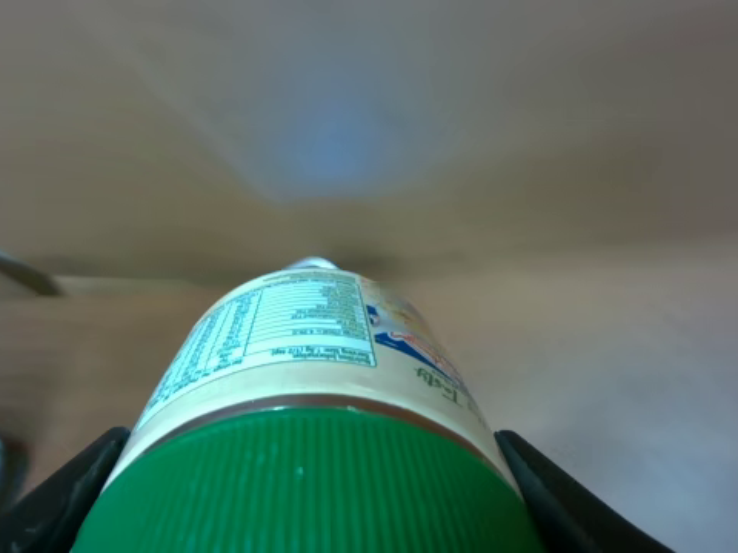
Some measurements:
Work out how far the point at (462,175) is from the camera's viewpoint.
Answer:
About 14.0 in.
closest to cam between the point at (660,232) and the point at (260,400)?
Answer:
The point at (260,400).
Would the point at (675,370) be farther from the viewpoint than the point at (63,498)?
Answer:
Yes.
